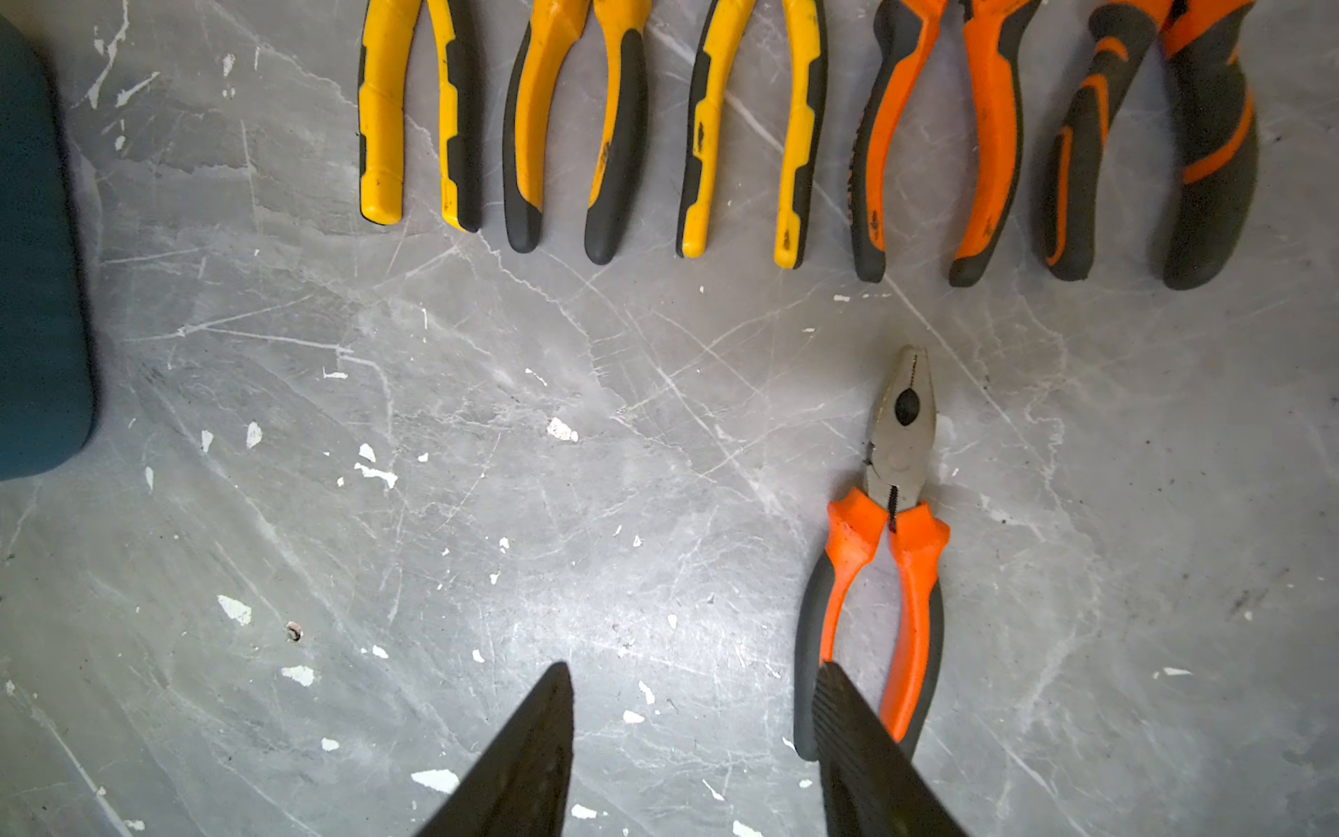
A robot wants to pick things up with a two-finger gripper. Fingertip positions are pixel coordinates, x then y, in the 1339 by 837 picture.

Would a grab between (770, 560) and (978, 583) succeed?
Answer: Yes

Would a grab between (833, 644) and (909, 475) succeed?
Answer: No

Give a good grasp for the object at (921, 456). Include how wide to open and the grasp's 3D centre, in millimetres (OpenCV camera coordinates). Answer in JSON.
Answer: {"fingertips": [[780, 555], [967, 568]], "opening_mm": 73, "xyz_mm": [77, 54, 193]}

